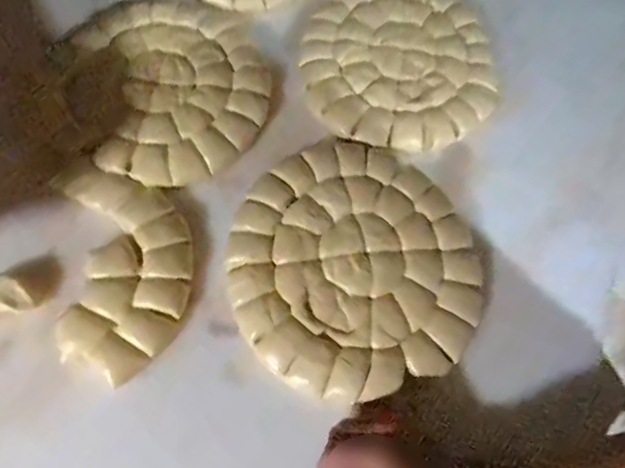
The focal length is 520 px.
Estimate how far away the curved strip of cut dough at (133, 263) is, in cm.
52.8
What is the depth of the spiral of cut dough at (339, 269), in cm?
54.0
